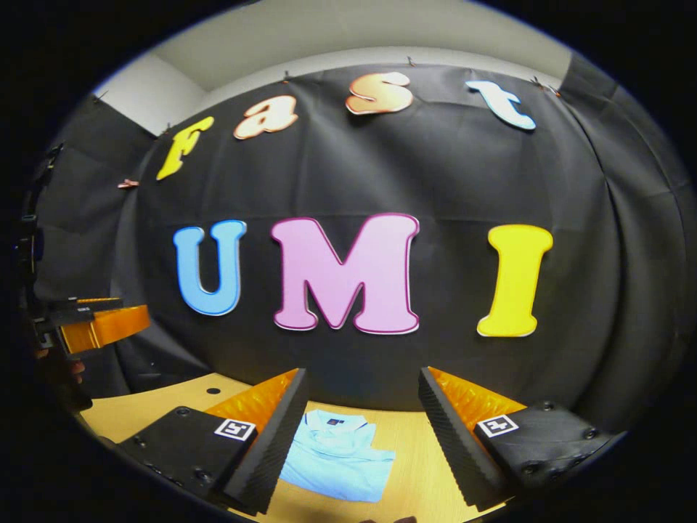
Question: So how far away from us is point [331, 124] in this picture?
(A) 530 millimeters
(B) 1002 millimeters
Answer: (A) 530 millimeters

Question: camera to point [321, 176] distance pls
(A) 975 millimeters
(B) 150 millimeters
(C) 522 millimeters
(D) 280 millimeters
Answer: (C) 522 millimeters

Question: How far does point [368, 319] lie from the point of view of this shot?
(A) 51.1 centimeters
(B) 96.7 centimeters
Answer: (A) 51.1 centimeters

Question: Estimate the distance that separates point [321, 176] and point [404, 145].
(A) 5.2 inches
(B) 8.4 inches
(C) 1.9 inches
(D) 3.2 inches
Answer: (B) 8.4 inches

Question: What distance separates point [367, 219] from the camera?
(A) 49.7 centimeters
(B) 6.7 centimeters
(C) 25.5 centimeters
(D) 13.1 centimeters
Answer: (A) 49.7 centimeters

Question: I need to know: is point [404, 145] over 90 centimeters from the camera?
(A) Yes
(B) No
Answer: (B) No

